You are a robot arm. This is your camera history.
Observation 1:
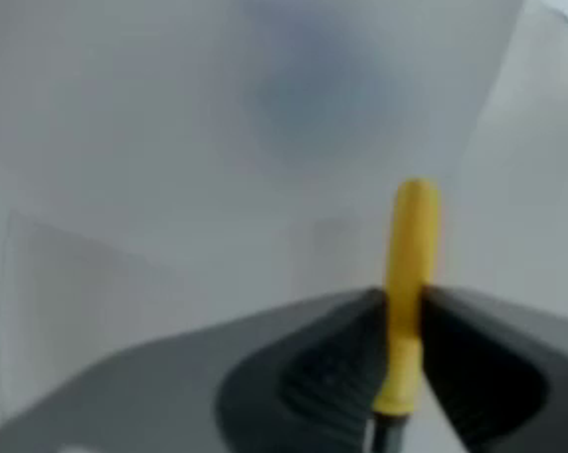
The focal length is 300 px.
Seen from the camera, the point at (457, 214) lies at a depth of 0.144 m.
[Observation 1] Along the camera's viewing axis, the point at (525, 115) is 0.142 m out.
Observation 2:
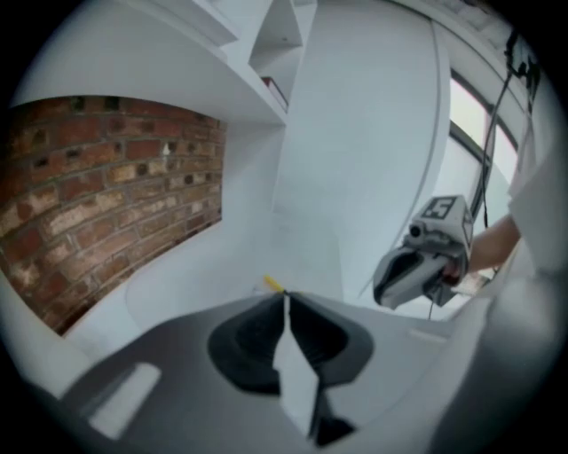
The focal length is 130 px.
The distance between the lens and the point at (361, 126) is 0.522 m.
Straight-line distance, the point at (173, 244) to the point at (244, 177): 0.381 m.
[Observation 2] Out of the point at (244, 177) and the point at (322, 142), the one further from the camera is the point at (322, 142).
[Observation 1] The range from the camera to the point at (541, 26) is 0.152 m.
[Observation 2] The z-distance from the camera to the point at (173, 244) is 0.428 m.
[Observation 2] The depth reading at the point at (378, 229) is 0.715 m.
